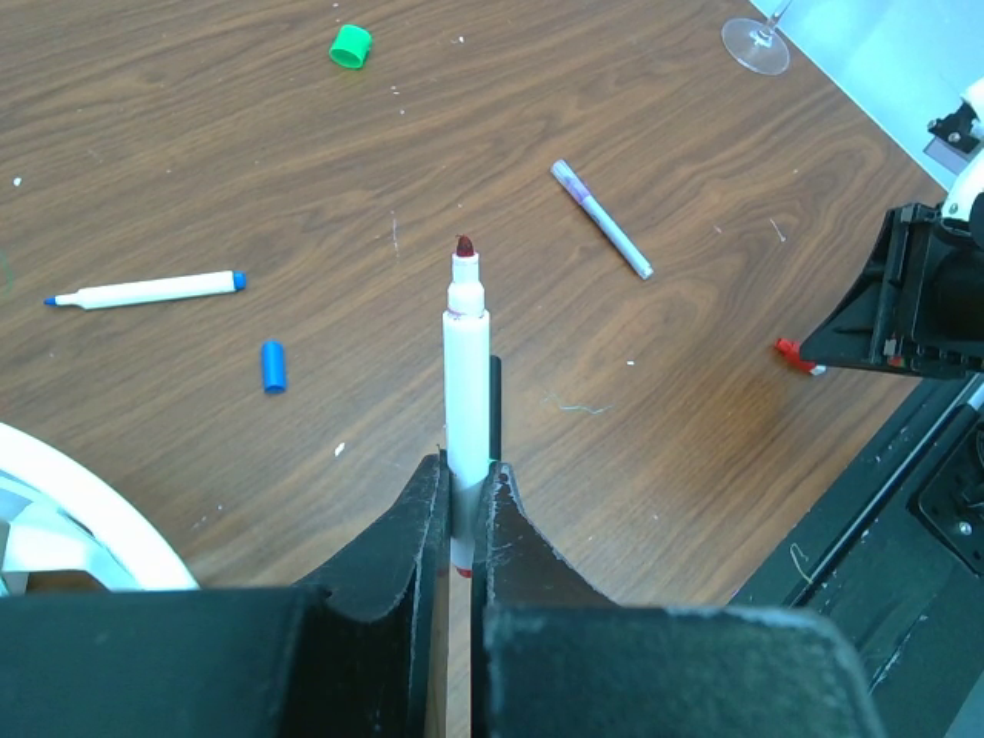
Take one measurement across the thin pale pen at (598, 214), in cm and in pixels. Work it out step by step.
Physical size ≈ 12.1 cm
Endpoints: (554, 163), (651, 276)
Size in the image = sqrt((651 - 554)^2 + (276 - 163)^2) = 149 px
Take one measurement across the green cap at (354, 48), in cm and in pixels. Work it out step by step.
Physical size ≈ 2.8 cm
Endpoints: (335, 38), (368, 55)
Size in the image = sqrt((368 - 335)^2 + (55 - 38)^2) = 37 px
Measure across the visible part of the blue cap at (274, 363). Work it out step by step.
Physical size ≈ 3.3 cm
Endpoints: (274, 340), (274, 392)
Size in the image = 392 - 340 = 52 px
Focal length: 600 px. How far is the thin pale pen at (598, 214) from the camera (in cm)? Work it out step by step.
Depth = focal length * physical size / size in the image = 600 * 12.1 / 149 = 48.7 cm
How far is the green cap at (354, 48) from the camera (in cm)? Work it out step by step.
Depth = focal length * physical size / size in the image = 600 * 2.8 / 37 = 45.4 cm
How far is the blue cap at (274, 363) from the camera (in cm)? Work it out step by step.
Depth = focal length * physical size / size in the image = 600 * 3.3 / 52 = 38.1 cm
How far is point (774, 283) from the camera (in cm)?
50.4
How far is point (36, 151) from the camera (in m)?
0.39
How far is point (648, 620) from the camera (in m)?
0.03
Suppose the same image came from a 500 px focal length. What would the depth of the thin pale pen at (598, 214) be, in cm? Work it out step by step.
Depth = focal length * physical size / size in the image = 500 * 12.1 / 149 = 40.6 cm
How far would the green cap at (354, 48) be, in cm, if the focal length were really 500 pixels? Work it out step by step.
Depth = focal length * physical size / size in the image = 500 * 2.8 / 37 = 37.8 cm
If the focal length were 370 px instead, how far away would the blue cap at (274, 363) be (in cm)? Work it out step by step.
Depth = focal length * physical size / size in the image = 370 * 3.3 / 52 = 23.5 cm
